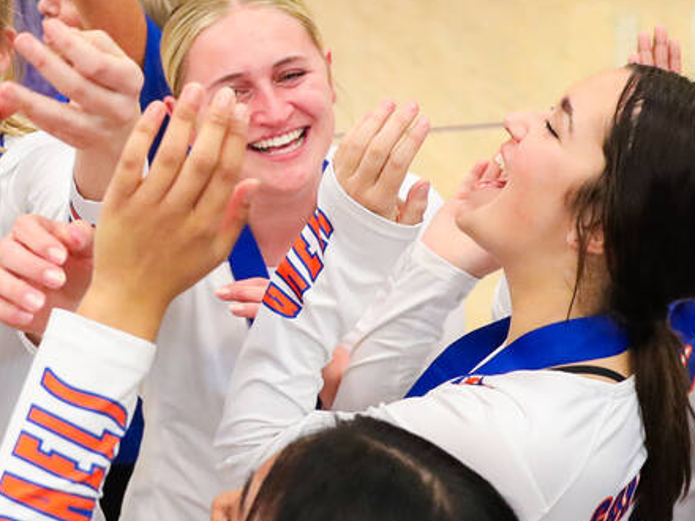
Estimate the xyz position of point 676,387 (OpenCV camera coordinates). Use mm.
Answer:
(426, 165, 1966)

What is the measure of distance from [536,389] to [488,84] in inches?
303

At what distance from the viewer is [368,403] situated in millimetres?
2338

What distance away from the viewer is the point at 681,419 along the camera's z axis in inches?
77.4

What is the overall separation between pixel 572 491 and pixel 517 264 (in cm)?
36

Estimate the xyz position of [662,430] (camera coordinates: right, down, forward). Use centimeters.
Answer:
(40, 22, 195)

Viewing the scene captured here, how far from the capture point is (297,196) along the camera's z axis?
9.24 feet

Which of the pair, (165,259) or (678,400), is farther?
(678,400)

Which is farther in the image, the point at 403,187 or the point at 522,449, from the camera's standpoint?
the point at 403,187

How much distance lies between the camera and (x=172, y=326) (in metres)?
2.44

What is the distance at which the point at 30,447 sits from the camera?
59.4 inches

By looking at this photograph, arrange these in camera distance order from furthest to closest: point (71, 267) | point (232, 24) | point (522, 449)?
point (232, 24), point (71, 267), point (522, 449)

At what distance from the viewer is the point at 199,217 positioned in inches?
61.9

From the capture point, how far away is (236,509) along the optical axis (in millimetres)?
1613

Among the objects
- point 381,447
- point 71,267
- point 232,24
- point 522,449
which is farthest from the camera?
point 232,24

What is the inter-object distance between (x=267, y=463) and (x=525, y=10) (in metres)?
10.3

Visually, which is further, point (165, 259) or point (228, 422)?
point (228, 422)

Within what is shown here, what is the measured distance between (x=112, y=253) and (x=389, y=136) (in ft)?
1.85

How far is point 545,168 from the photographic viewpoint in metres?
2.03

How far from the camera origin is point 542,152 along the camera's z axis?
2039 mm

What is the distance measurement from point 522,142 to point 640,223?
0.22 m

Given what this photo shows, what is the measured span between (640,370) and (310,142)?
104 centimetres

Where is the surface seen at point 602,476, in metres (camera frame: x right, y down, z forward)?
(0.31, 0.26, 1.85)
